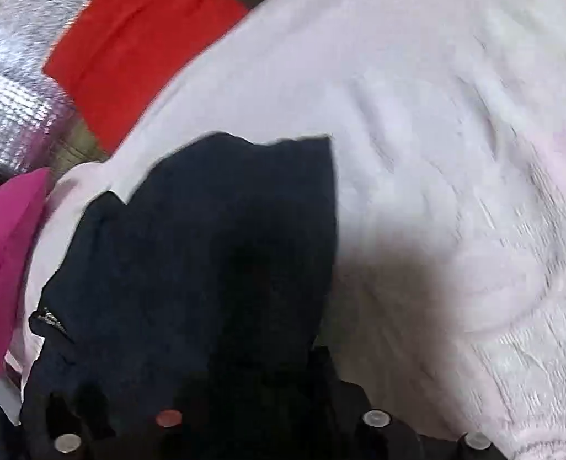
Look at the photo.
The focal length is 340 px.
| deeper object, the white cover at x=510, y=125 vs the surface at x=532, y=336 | white cover at x=510, y=125 |
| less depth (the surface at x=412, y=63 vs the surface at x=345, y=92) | surface at x=412, y=63 |
